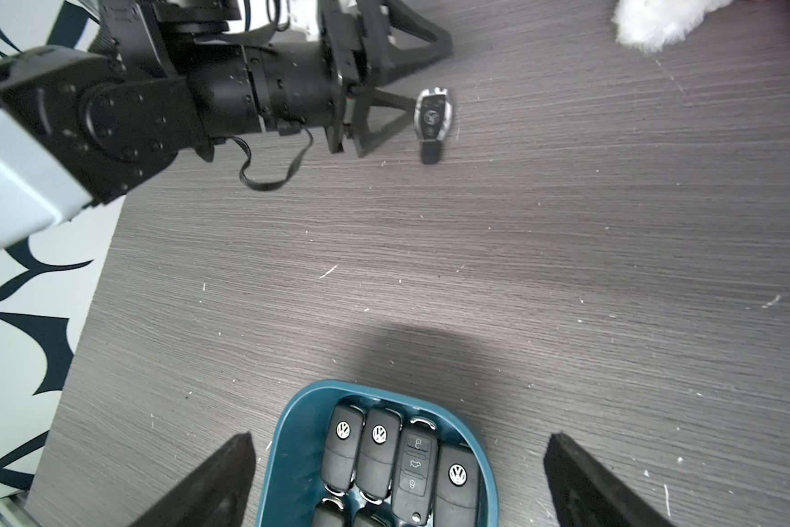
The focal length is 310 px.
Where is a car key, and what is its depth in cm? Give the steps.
Location: (456, 497)
Opposite edges: (435, 493), (477, 496)
Size in the image = √((477 − 435)² + (496 − 493)²) = 42 px
True size ≈ 3.1 cm
Depth = focal length × true size / size in the image = 310 × 3.1 / 42 = 22.9 cm
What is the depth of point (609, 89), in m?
0.26
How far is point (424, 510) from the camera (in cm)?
22.7
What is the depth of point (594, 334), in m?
0.23
